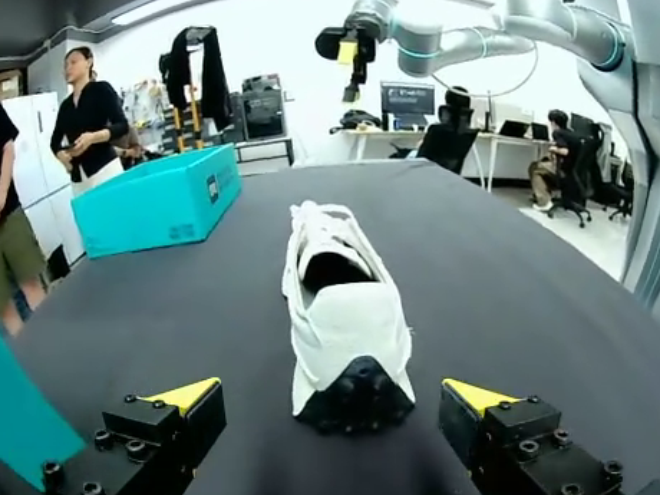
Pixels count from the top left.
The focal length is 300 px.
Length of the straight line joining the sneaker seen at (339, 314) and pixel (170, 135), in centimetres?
305.1 centimetres

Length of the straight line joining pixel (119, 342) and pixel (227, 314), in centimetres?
14.2 centimetres

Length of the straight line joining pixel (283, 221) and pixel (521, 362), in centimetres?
46.7 centimetres

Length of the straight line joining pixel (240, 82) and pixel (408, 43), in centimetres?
260.9 centimetres

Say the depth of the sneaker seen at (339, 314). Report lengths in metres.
0.156 metres

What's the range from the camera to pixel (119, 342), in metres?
0.281 metres

